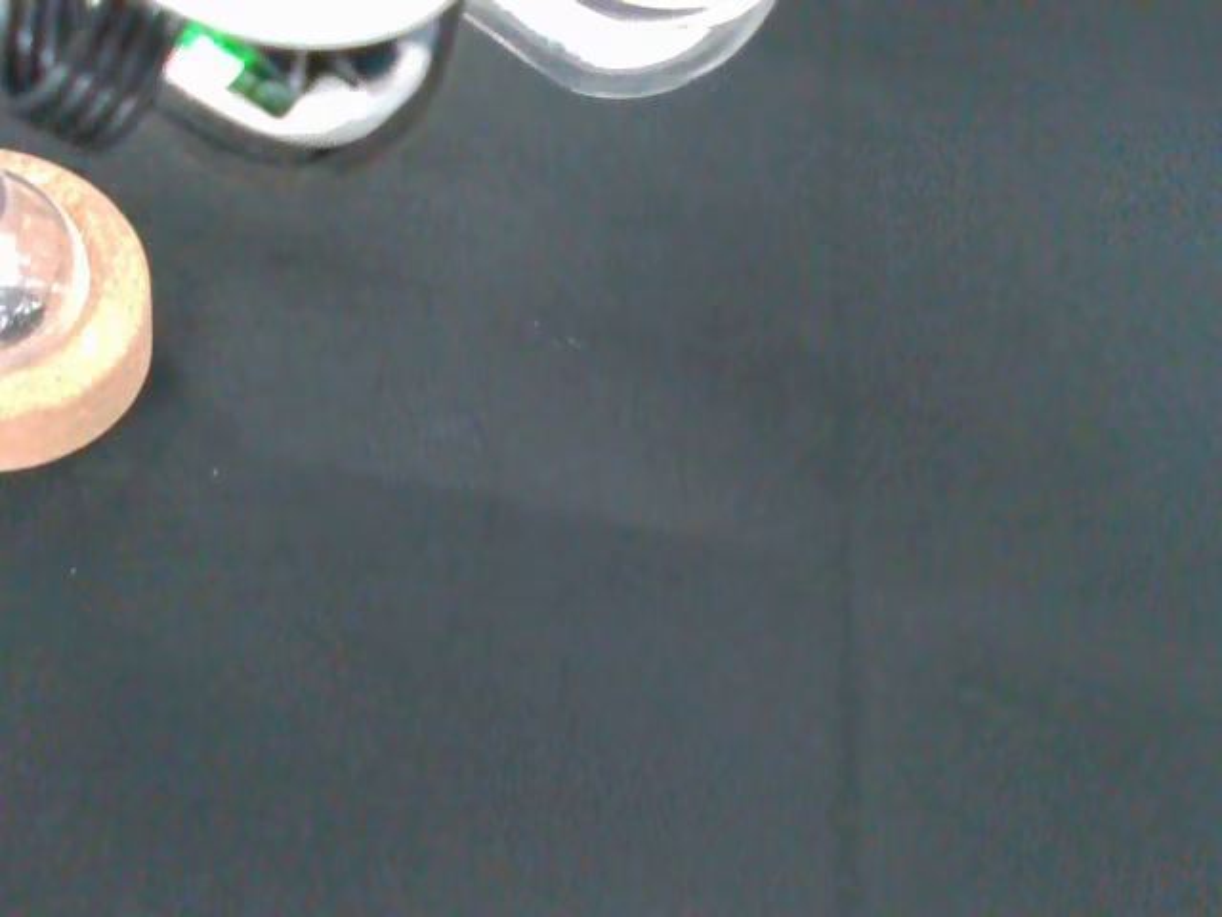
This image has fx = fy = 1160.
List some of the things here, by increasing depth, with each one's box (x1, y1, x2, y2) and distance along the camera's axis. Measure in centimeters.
round cork stand: [0, 151, 151, 472]; 28.6 cm
clear plastic object: [0, 172, 88, 374]; 29.2 cm

